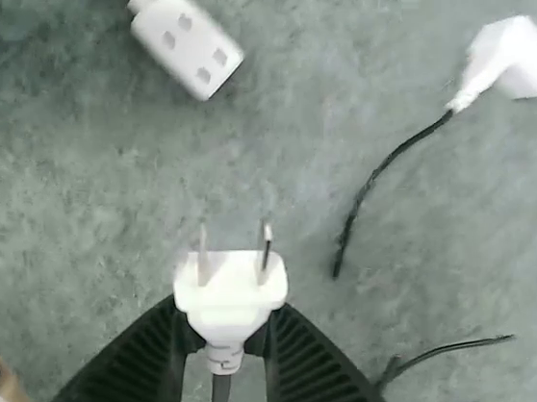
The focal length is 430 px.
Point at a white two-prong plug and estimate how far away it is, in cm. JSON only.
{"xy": [228, 290], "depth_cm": 10.6}
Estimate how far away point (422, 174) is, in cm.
27.6
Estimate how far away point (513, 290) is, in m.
0.314
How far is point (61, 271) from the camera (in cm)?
23.4
